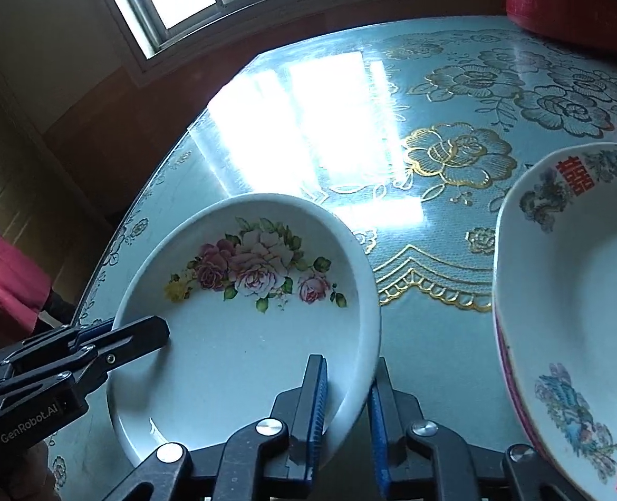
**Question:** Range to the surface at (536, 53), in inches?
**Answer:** 12.8

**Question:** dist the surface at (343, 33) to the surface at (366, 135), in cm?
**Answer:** 53.8

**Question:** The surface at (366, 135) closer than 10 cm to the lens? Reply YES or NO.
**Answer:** NO

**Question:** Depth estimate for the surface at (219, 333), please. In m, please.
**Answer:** 0.164

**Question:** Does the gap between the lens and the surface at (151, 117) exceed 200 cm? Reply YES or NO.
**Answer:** NO

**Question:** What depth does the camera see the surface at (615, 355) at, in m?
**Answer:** 0.089

